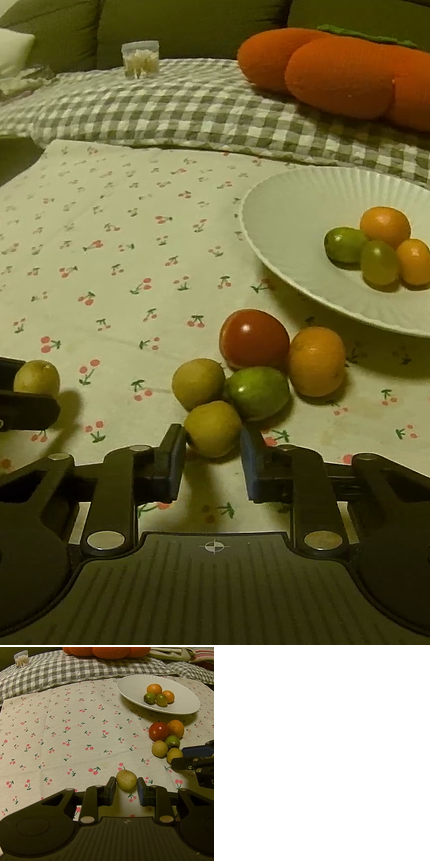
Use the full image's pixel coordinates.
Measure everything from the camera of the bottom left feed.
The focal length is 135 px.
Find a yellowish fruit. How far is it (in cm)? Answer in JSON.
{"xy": [126, 780], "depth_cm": 14.7}
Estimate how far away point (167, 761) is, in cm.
20.8
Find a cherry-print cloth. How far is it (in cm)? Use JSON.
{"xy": [56, 735], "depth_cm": 22.8}
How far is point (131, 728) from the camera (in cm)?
25.4
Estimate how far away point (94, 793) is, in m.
0.090
